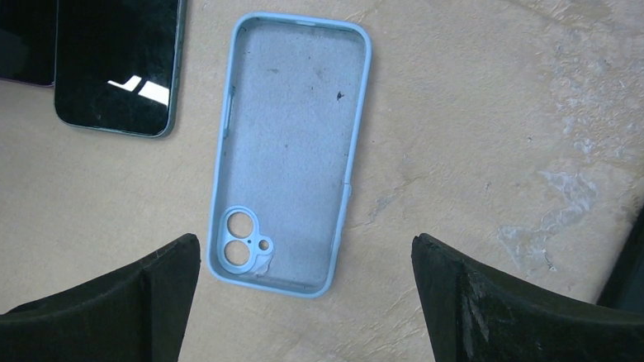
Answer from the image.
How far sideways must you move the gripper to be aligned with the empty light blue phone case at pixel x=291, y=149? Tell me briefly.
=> Best guess: 9 mm to the left.
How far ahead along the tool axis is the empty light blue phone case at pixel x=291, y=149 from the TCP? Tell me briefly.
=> Approximately 70 mm.
